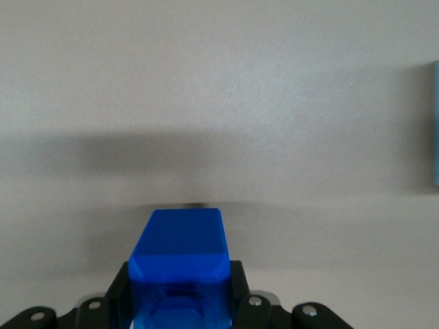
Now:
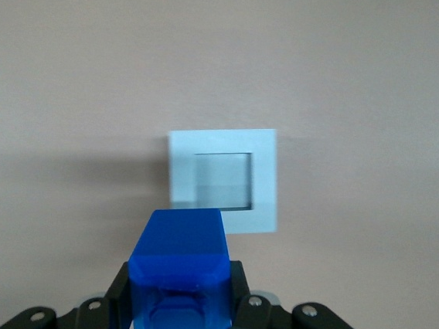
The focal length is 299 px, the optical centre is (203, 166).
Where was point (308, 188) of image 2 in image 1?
out of view
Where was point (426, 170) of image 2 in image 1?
out of view
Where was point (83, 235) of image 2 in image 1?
[300, 225]
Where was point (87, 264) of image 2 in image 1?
[306, 264]
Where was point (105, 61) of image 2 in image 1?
out of view
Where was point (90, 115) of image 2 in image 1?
[306, 44]
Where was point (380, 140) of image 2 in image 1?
out of view
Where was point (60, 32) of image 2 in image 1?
out of view
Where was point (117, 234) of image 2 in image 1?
[347, 220]
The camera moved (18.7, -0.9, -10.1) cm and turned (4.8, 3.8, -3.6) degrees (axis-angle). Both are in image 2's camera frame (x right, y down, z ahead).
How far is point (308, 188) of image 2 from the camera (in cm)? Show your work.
Same point in image 1: out of view, so can't triangulate
Depth ≈ 34.1 cm
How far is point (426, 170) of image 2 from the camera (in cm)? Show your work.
Same point in image 1: out of view, so can't triangulate
Depth ≈ 34.9 cm
